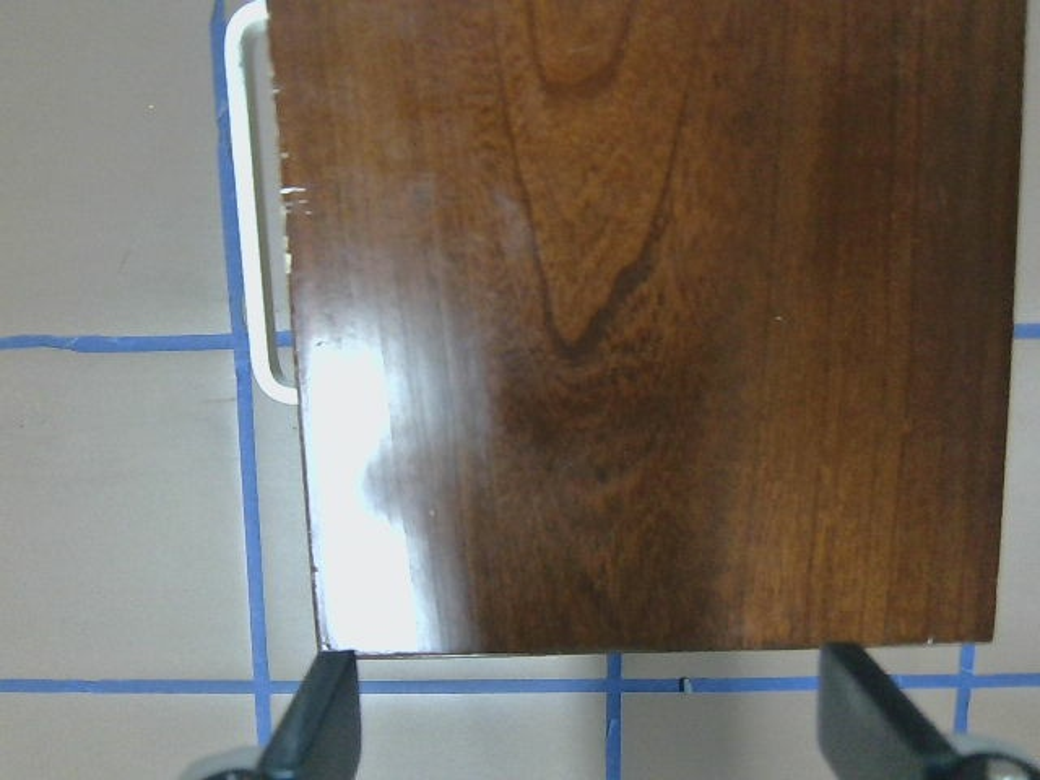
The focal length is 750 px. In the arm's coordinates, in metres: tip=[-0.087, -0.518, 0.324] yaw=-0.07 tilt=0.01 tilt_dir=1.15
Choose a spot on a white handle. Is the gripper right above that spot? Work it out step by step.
White handle: at (265, 366)
Spot straight below the gripper: (558, 514)
Gap right in the picture ≈ -0.125 m
Gap up in the picture ≈ 0.054 m
Picture right, in the arm's axes = (cos(yaw), sin(yaw)) = (cos(-0.07), sin(-0.07)) = (0.998, -0.070)
Picture up, in the arm's axes = (-sin(yaw), cos(yaw)) = (0.070, 0.998)
Move = gap right × picture right + gap up × picture up = -0.125 × (0.998, -0.070) + 0.054 × (0.070, 0.998) = (-0.121, 0.063) m
New position = tip + move = (-0.087, -0.518) + (-0.121, 0.063) = (-0.208, -0.455) m
Distance to move = √((-0.121)² + 0.063²) = 0.136 m
Lined up (within 0.02 m)? 0.136 ≥ 0.02, so no
